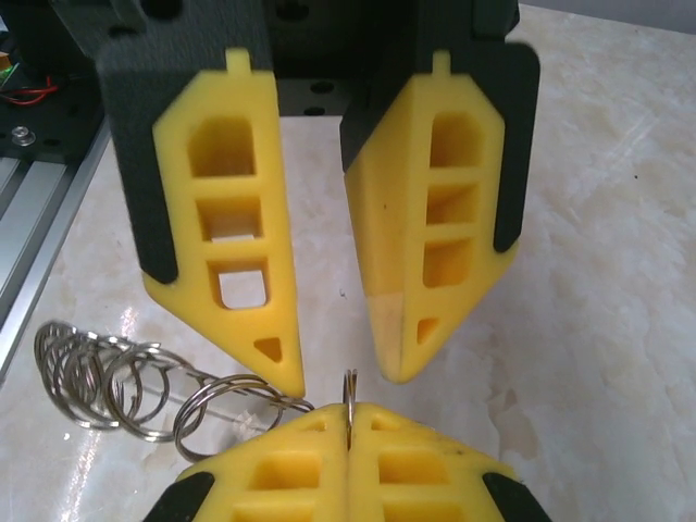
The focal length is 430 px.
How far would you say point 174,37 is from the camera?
0.214ft

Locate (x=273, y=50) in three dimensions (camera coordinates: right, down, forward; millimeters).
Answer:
(-17, -50, 99)

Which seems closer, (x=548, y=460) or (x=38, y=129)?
(x=548, y=460)

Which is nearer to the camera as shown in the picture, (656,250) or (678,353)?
(678,353)

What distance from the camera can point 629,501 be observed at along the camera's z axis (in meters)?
0.236

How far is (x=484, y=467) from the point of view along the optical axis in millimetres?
65

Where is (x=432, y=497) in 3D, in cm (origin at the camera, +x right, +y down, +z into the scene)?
(1.1, 3.2, 5.8)

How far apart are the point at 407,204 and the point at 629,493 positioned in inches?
10.09

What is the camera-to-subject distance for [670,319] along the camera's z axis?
1.011ft

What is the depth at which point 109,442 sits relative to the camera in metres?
0.211

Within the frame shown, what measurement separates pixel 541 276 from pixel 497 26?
26.5 cm

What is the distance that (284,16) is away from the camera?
8.6cm

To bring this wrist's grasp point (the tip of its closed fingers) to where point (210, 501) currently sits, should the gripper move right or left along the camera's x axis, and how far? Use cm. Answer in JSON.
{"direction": "left", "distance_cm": 1.9}

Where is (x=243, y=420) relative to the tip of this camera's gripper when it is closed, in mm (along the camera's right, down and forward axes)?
(-57, 47, 133)

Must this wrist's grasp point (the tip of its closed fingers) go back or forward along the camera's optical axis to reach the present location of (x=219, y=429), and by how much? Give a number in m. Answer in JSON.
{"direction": "forward", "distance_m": 0.129}

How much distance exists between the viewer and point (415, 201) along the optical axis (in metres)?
0.082

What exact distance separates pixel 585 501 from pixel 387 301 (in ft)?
0.720

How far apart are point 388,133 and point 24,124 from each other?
0.321 m

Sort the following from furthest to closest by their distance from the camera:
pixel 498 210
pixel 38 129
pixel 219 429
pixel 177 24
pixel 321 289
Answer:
pixel 38 129, pixel 321 289, pixel 219 429, pixel 498 210, pixel 177 24

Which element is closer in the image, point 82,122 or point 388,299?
point 388,299

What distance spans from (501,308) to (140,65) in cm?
27.0

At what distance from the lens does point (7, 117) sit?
0.972 ft

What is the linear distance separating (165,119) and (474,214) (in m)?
0.059

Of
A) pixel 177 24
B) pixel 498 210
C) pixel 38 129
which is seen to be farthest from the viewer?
pixel 38 129

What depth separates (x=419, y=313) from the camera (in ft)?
0.289

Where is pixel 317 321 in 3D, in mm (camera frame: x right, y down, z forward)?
(-19, 34, 263)

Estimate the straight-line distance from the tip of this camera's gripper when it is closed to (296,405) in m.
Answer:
0.145
